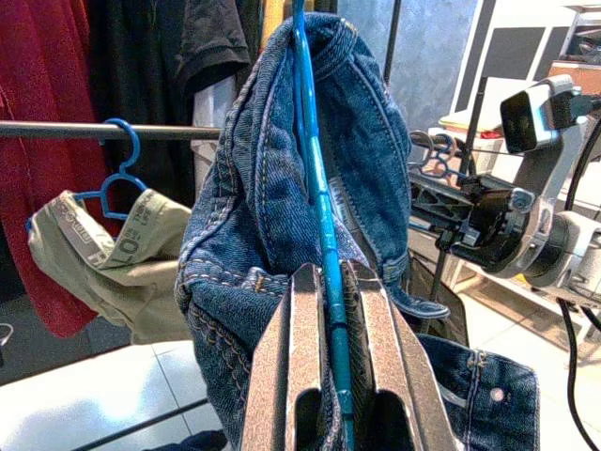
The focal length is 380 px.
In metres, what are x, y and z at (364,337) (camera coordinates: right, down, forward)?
(0.012, 0.023, 0.076)

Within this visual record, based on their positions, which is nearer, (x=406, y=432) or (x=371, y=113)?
(x=406, y=432)

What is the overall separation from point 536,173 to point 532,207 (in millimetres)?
48

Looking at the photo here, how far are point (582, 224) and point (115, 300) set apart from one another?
45.1 cm

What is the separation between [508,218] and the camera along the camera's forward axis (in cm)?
25.1

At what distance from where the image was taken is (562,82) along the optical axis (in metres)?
0.240

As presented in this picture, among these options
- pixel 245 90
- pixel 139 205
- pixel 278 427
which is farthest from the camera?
pixel 139 205

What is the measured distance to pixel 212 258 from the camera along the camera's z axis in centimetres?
14.1

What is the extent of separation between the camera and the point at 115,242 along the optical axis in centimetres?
43.4

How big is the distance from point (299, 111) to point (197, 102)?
44.7 centimetres

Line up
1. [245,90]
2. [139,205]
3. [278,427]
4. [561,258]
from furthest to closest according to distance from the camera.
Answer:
[139,205], [561,258], [245,90], [278,427]

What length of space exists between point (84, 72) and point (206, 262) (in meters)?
0.538

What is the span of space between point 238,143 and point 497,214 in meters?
0.187

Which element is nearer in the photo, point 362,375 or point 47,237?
point 362,375

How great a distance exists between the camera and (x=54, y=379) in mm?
1013

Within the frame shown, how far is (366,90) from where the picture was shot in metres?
0.186

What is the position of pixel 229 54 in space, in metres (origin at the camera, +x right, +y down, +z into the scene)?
(-0.096, -0.223, 0.500)

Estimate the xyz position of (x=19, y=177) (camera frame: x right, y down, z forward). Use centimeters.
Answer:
(-36.4, -6.0, 48.7)

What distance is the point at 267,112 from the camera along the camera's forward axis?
0.494 ft

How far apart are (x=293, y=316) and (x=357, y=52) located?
0.149m

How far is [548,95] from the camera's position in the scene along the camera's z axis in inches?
9.61

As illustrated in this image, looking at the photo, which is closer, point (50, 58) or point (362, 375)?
point (362, 375)

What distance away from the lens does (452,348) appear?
186 mm
